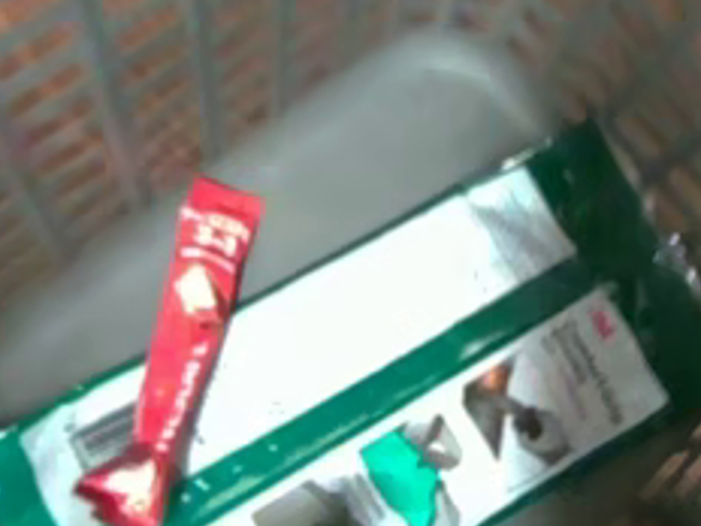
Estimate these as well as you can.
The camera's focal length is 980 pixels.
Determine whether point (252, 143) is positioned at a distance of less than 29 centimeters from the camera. No
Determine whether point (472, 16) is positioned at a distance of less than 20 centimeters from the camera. No
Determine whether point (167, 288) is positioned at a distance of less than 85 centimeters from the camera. Yes
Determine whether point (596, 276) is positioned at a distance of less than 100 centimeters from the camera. Yes
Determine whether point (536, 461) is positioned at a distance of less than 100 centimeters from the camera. Yes
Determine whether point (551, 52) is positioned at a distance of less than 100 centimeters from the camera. Yes
